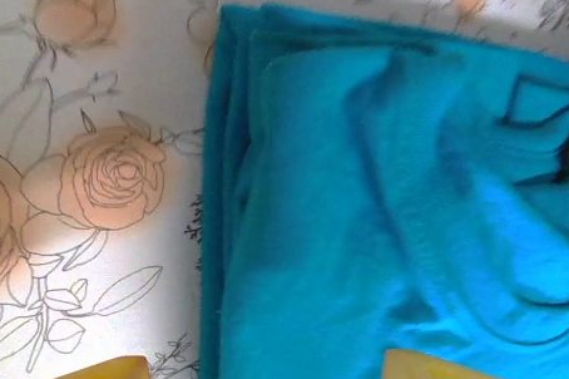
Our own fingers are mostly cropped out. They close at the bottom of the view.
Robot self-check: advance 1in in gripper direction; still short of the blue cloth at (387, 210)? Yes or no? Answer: yes
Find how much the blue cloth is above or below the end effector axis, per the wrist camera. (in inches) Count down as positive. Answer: -0.5
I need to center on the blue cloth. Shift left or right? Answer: right
